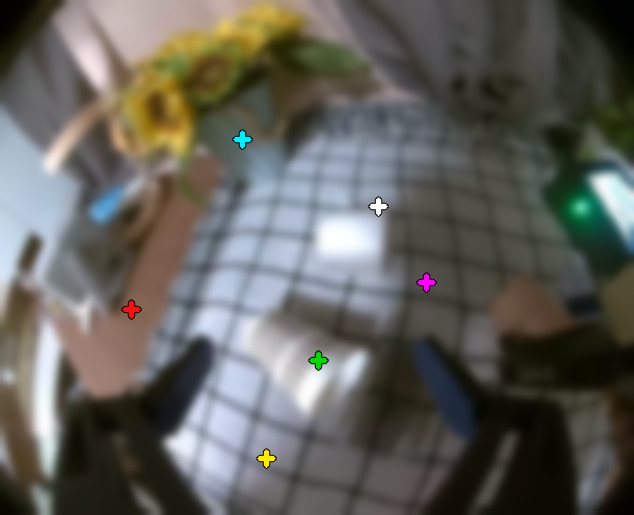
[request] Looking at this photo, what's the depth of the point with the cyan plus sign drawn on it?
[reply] roughly 280 mm
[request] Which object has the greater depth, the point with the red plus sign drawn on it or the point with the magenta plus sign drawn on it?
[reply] the point with the red plus sign drawn on it
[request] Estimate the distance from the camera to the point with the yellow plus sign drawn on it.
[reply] roughly 191 mm
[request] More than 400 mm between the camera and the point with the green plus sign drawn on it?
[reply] no
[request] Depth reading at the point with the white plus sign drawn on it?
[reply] roughly 296 mm
